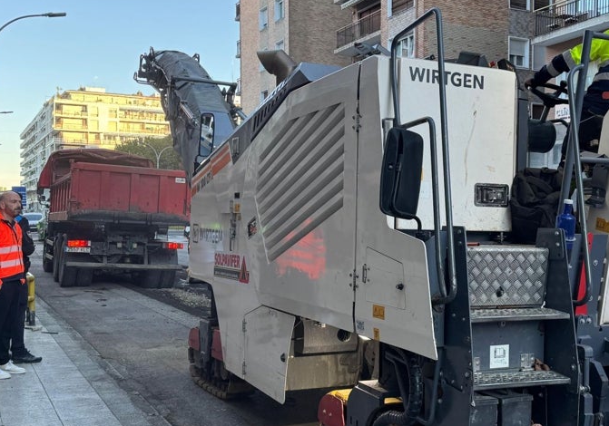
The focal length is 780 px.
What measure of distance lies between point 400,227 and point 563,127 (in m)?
1.55

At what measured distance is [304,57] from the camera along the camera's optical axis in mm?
39766

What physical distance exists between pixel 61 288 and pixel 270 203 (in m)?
12.4

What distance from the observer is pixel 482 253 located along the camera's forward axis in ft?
11.4

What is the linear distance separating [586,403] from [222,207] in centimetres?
375

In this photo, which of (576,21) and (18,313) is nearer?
(18,313)

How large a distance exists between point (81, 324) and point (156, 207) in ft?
19.2

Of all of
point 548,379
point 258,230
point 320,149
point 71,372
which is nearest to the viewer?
point 548,379

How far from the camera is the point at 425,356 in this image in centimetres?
341

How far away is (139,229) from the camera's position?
55.0ft

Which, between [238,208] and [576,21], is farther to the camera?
[576,21]

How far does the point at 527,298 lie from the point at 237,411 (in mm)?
3466

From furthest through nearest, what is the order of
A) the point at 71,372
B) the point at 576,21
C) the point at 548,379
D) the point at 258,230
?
the point at 576,21, the point at 71,372, the point at 258,230, the point at 548,379

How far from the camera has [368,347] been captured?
181 inches

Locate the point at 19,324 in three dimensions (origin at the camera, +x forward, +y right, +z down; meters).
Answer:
(8.06, -2.85, 1.12)

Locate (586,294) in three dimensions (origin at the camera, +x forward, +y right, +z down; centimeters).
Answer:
(359, 133, 38)

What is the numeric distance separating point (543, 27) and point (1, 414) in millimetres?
28381

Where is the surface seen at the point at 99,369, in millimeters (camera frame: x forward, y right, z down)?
(7898, -2021, 1548)

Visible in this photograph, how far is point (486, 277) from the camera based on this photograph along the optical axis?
137 inches

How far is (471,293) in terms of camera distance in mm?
3466

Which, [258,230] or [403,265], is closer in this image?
[403,265]

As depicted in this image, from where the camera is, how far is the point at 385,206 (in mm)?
3333

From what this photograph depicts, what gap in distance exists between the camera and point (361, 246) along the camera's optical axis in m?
3.89
